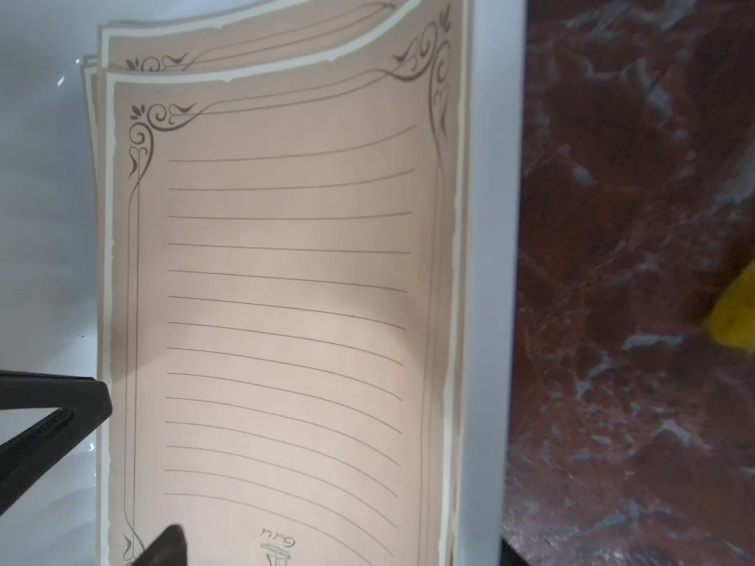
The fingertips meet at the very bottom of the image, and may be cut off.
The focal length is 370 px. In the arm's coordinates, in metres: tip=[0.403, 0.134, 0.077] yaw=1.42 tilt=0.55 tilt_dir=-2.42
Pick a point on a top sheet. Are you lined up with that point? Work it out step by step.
Top sheet: at (284, 318)
Where the gripper would land: (389, 450)
Gap right in the picture ≈ -0.048 m
Gap up in the picture ≈ 0.047 m
Picture right, in the arm's axes = (cos(yaw), sin(yaw)) = (cos(1.42), sin(1.42)) = (0.150, 0.989)
Picture up, in the arm's axes = (-sin(yaw), cos(yaw)) = (-0.989, 0.150)
Move = gap right * picture right + gap up * picture up = -0.048 * (0.150, 0.989) + 0.047 * (-0.989, 0.150) = (-0.054, -0.040) m
Target = tip + move = (0.403, 0.134) + (-0.054, -0.040) = (0.349, 0.094) m
Length of the move = sqrt((-0.054)^2 + (-0.040)^2) = 0.067 m
Lined up (within 0.02 m)? 0.067 >= 0.02, so no
